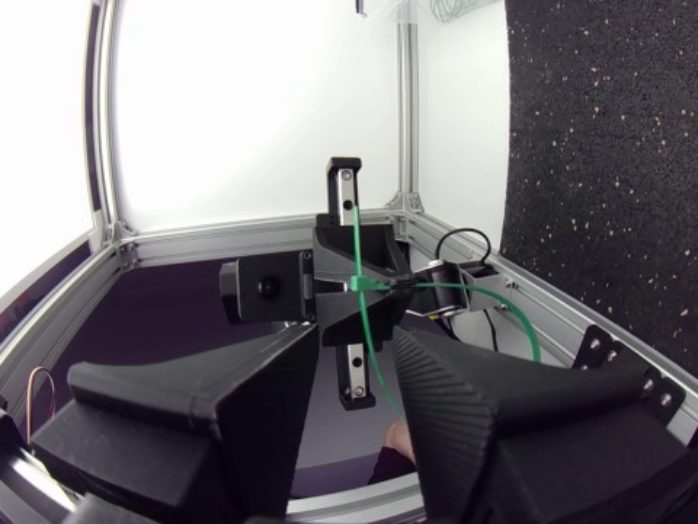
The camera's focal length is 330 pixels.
Given pixel column 205, row 248 and pixel column 325, row 329, the farther one from the lens is pixel column 205, row 248.
The z-distance from the camera to pixel column 384, row 240 is 196 mm.
Measured from the camera, pixel column 336, row 141 is 760 mm away.
